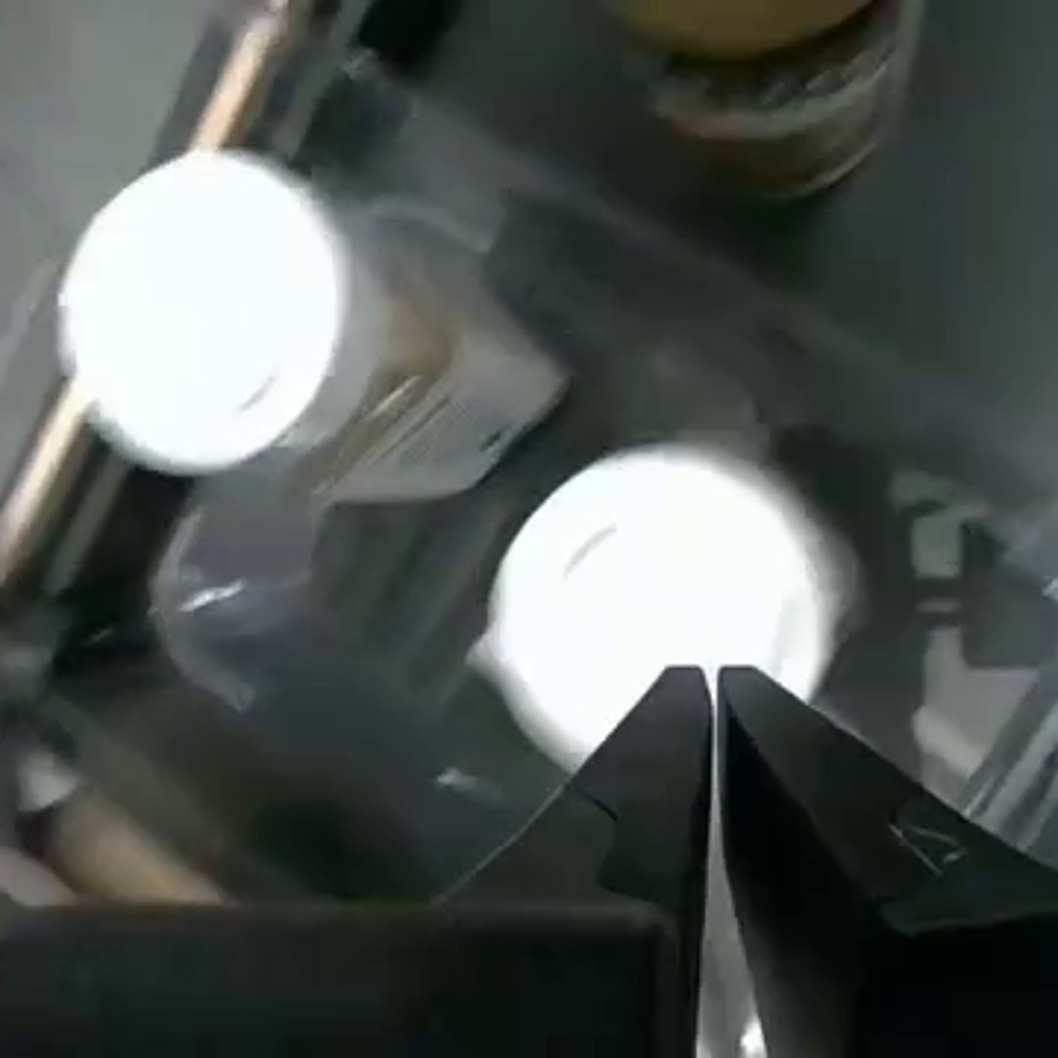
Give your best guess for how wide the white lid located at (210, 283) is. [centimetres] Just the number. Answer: 4.5
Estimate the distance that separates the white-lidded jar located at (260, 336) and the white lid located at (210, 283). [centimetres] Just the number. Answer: 1.1
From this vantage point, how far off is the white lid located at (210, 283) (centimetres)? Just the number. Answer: 13.7
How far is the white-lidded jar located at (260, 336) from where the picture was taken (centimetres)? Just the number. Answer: 13.7
